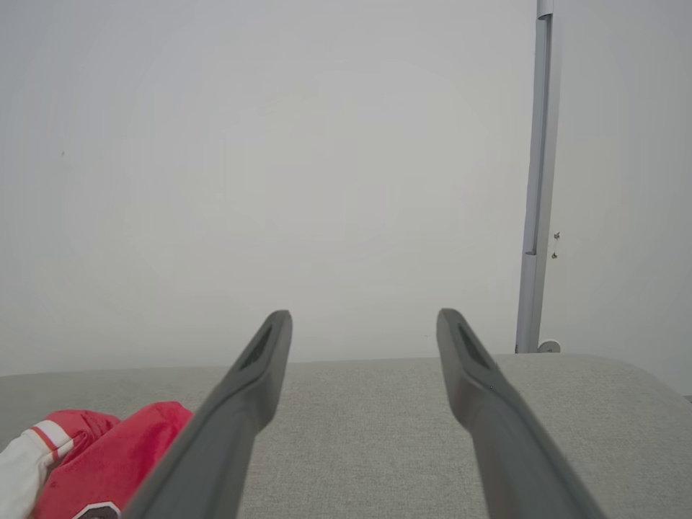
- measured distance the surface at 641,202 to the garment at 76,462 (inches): 34.8
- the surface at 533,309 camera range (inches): 27.7
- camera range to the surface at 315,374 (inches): 19.6
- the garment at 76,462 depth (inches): 10.6
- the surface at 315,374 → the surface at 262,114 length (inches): 16.2
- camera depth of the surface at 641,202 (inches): 25.4
